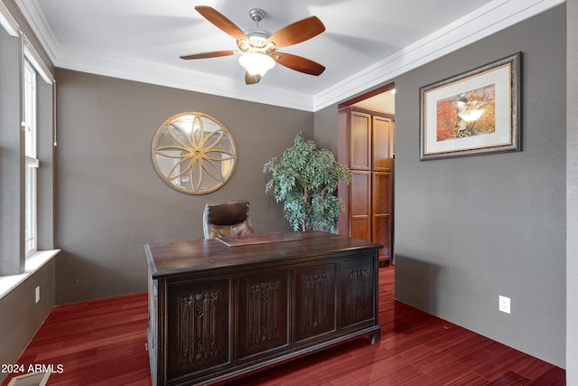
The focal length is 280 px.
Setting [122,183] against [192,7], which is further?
[122,183]

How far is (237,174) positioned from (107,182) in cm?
147

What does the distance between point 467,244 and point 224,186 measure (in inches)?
107

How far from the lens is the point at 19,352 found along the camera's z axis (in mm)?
1938

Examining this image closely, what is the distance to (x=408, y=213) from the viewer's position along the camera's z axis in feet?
9.61

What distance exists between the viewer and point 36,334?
2.26 meters

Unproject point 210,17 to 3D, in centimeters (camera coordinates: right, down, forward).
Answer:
(-48, -108, 173)

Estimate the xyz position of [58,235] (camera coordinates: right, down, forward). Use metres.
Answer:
(-2.32, 0.43, 2.83)

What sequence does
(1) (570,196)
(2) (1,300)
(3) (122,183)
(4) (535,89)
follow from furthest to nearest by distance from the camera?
(3) (122,183), (4) (535,89), (2) (1,300), (1) (570,196)

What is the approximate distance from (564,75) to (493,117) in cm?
45

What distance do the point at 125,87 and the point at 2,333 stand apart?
247 cm

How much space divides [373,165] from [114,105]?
3.49m

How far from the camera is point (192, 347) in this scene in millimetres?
1578

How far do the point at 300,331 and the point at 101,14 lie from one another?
292 cm

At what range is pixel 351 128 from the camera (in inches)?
161

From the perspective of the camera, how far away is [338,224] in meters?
3.94

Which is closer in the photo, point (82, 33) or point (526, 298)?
point (526, 298)

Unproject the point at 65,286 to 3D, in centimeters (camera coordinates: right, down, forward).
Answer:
(-228, 95, 287)

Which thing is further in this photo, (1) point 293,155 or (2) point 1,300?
(1) point 293,155

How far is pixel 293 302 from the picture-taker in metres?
1.87

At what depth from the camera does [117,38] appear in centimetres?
268

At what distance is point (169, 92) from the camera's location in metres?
3.34

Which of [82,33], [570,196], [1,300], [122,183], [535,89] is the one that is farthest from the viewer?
[122,183]
